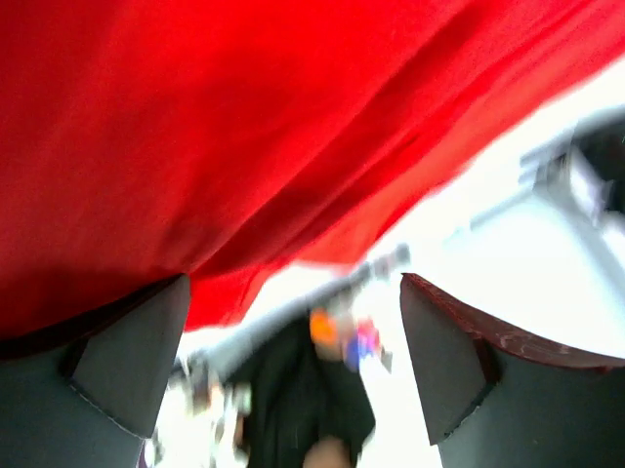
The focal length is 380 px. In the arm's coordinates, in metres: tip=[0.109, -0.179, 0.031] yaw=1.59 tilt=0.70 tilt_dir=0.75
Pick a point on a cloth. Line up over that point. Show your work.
Cloth: at (218, 140)
Going straight down, the gripper lands at: (268, 239)
Gap right in the picture ≈ 0.001 m
Gap up in the picture ≈ 0.059 m
Picture right, in the arm's axes = (cos(yaw), sin(yaw)) = (cos(1.59), sin(1.59)) = (-0.019, 1.000)
Picture up, in the arm's axes = (-sin(yaw), cos(yaw)) = (-1.000, -0.019)
Move = gap right × picture right + gap up × picture up = 0.001 × (-0.019, 1.000) + 0.059 × (-1.000, -0.019) = (-0.059, 0.000) m
Goal = tip + move = (0.109, -0.179) + (-0.059, 0.000) = (0.050, -0.179) m
Length of the move = √((-0.059)² + 0.000²) = 0.059 m
Lined up before moving (within 0.02 m)? 0.059 ≥ 0.02, so no
